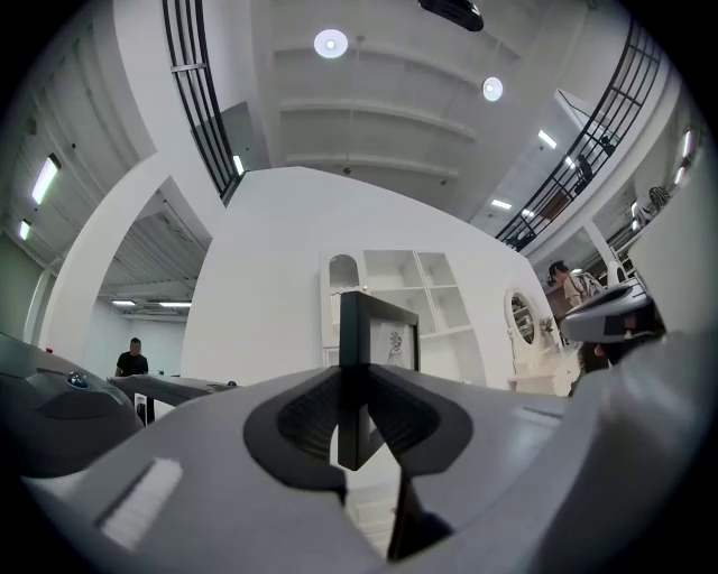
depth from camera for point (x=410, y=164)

384.8 cm.

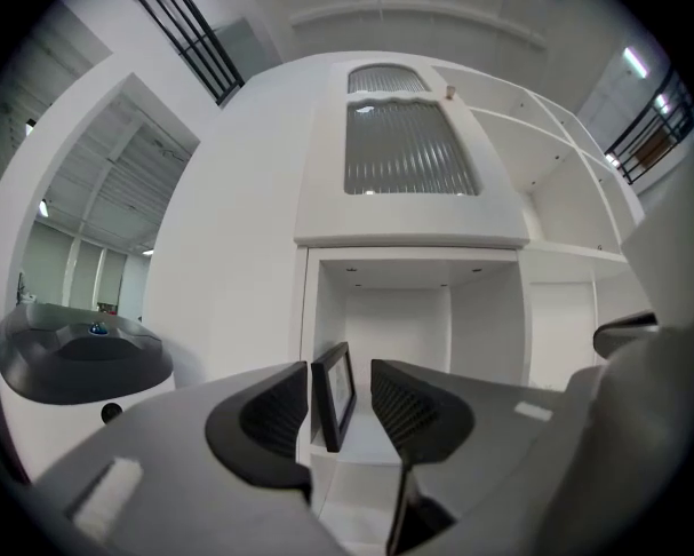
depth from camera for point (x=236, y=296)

48.3 cm.

